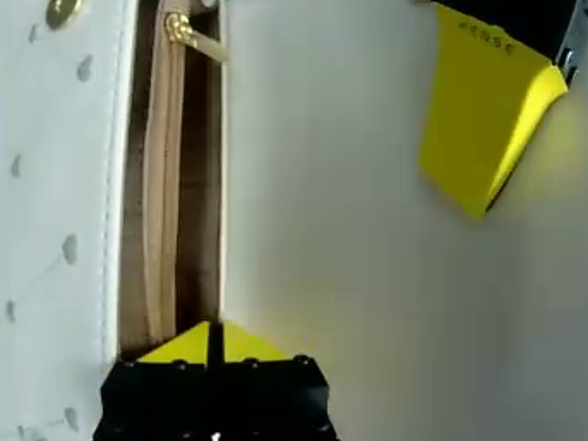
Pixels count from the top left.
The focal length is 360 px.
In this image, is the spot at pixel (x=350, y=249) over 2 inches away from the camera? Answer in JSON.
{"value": true}

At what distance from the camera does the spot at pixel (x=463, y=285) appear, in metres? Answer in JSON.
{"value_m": 0.079}

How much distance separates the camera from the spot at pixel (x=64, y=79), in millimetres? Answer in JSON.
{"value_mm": 82}

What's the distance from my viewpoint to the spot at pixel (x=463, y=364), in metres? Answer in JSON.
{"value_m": 0.079}

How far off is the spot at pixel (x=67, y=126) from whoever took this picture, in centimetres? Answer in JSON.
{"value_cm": 8.2}

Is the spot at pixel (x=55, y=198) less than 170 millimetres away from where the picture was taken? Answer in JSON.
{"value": true}

